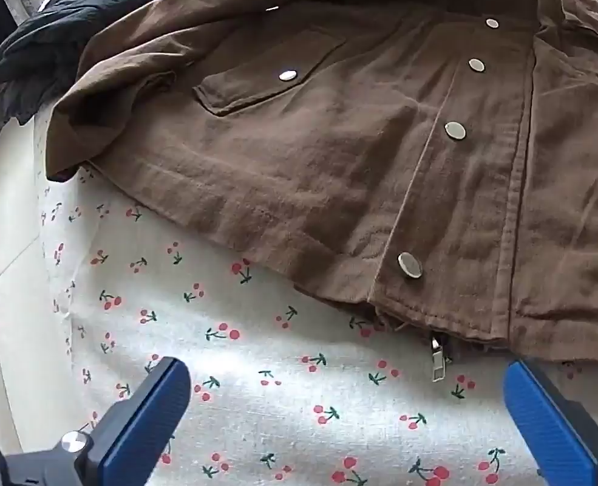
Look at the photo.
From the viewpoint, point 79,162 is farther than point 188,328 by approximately 61 millimeters.
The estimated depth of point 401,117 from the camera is 226 millimeters.
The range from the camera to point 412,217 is 185 millimeters.
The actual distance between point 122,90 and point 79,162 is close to 68 millimeters.
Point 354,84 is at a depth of 266 millimeters.
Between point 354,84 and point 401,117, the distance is 62 millimeters.
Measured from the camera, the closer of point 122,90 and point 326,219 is point 326,219.
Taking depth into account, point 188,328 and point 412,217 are 131 millimeters apart.
